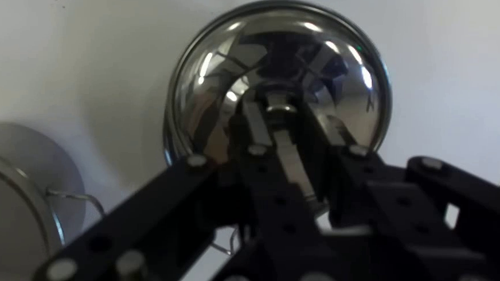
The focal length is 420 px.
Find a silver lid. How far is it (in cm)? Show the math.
Pixel: (281, 43)
Edge pixels: (169, 87), (385, 69)
Apparent span = √((385 - 169)² + (87 - 69)²) = 217 px
Physical span ≈ 9.7 cm
Distance from the camera = focal length × physical span / apparent span = 420 × 9.7 / 217 = 18.8 cm
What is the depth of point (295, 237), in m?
0.086
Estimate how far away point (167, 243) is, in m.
0.097
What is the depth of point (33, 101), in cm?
23.4
